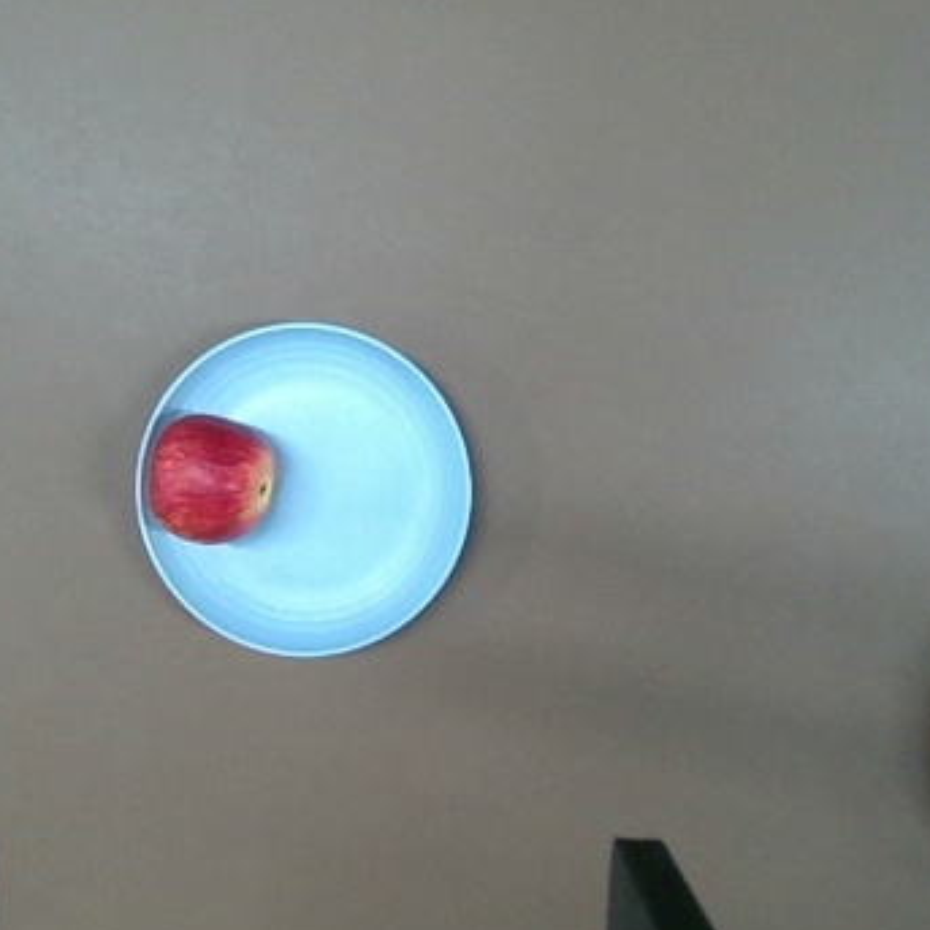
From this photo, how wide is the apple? Approximately 2.8 inches.
